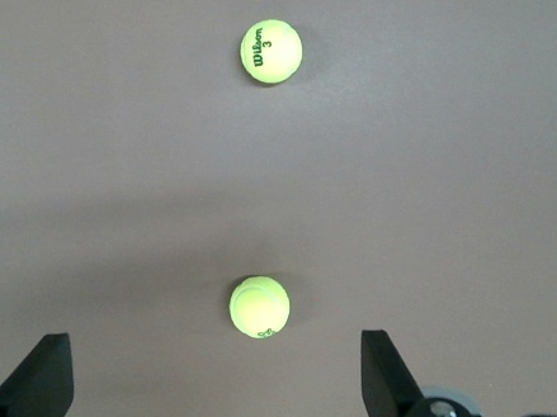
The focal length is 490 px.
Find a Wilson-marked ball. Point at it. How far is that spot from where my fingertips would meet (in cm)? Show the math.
Where the fingertips would meet: pixel (216, 340), depth ≈ 16.4 cm
Wilson-marked ball: pixel (270, 51), depth ≈ 51.7 cm
Ahead = object depth - fingertip depth = 51.7 - 16.4 = 35.3 cm
Right of the fingertips ≈ 3.4 cm
Down from the fingertips ≈ -17.6 cm
Straight-line distance = √(ahead² + right² + down²) = √(35.3² + 3.4² + (-17.6)²) = 39.6 cm
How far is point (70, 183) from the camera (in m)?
0.586
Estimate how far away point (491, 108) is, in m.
0.582
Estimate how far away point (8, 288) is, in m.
0.596
